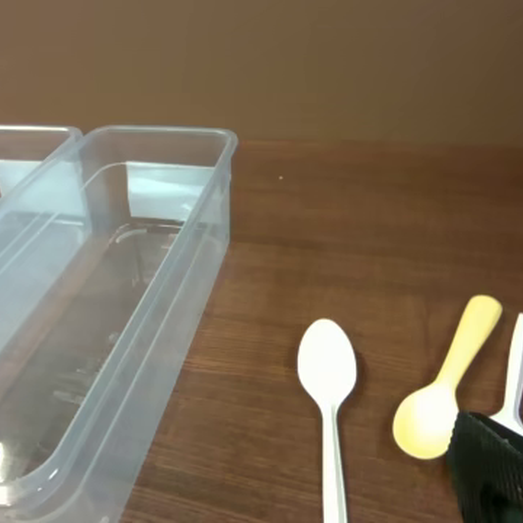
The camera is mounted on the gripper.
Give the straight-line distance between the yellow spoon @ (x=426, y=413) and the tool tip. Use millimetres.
approx. 211 mm
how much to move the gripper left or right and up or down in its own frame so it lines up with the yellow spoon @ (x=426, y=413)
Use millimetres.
right by 114 mm, then down by 117 mm
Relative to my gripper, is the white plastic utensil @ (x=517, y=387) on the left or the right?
right
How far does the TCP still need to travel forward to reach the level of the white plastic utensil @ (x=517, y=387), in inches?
approx. 6.2 in
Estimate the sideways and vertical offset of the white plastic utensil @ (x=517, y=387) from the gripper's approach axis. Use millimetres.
right by 180 mm, then down by 118 mm
